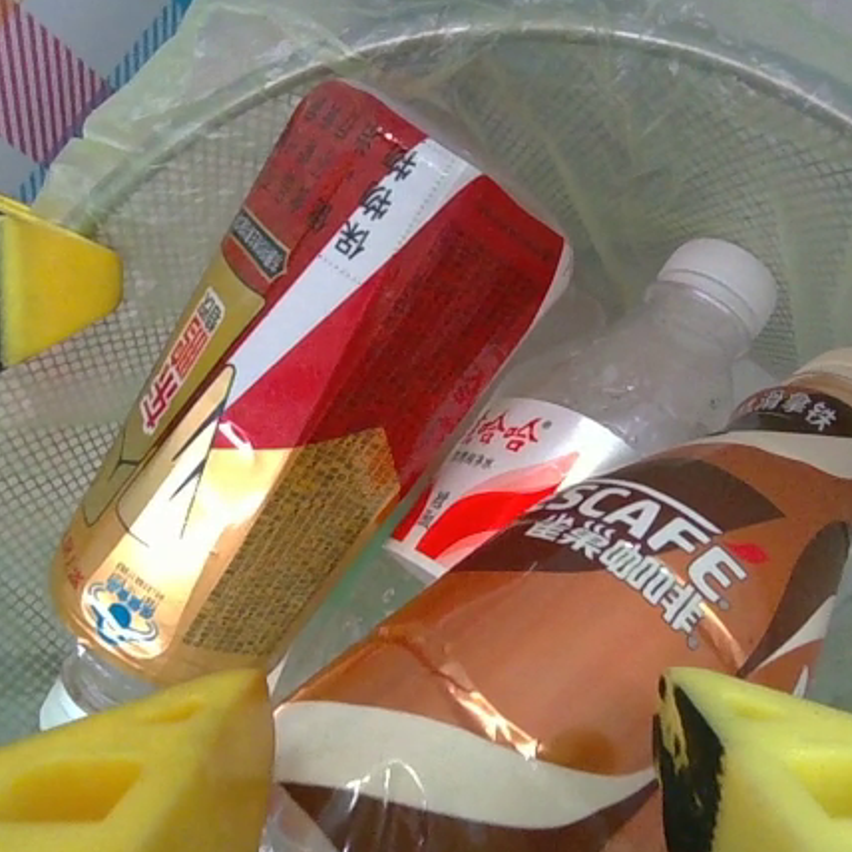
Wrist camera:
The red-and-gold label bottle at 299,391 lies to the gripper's left.
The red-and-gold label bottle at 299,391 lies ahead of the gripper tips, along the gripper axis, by 8 cm.
